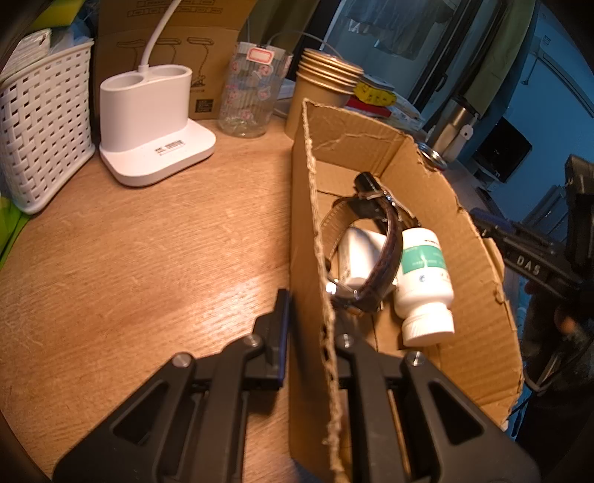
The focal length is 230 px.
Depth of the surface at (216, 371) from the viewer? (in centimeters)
6 centimeters, roughly.

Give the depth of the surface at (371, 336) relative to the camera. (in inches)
It's about 5 inches away.

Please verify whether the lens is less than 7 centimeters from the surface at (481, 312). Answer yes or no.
no

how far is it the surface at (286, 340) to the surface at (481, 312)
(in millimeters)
My estimate is 131 millimeters.

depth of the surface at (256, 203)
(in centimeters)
Somewhere near 17 centimeters.

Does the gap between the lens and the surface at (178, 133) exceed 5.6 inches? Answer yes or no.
yes

